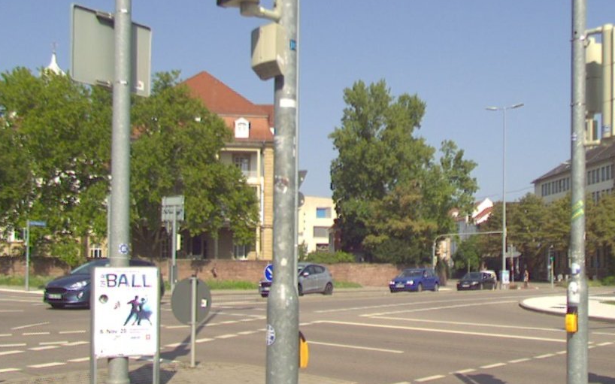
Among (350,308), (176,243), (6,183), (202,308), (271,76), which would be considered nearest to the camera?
(271,76)

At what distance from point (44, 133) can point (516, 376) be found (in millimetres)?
61080

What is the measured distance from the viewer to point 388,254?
2972 inches

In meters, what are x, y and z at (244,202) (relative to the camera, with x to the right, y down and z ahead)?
(-5.75, 1.01, 69.85)

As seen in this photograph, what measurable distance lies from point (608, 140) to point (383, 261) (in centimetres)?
7072

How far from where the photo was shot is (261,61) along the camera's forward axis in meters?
3.60

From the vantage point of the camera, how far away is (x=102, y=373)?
388 inches

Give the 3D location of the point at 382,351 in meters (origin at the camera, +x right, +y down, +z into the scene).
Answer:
(1.24, 2.54, 12.15)

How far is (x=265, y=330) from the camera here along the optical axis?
51.8 ft

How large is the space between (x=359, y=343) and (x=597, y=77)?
26.9 ft

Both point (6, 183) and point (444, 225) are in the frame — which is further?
point (444, 225)

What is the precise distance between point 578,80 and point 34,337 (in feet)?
40.4

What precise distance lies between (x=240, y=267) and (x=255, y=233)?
10741 millimetres

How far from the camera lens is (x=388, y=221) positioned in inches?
3095

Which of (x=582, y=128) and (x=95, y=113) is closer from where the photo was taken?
(x=582, y=128)

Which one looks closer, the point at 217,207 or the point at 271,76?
the point at 271,76

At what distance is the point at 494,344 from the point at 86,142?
57.7 m

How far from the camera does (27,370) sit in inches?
399

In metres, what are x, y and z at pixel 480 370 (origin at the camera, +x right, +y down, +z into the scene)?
(2.33, 2.32, 9.83)

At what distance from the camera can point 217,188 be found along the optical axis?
231 ft

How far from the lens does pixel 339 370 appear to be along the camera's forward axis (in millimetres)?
9938

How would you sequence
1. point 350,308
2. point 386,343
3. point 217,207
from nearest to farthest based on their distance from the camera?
point 386,343 → point 350,308 → point 217,207

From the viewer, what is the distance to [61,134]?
243ft
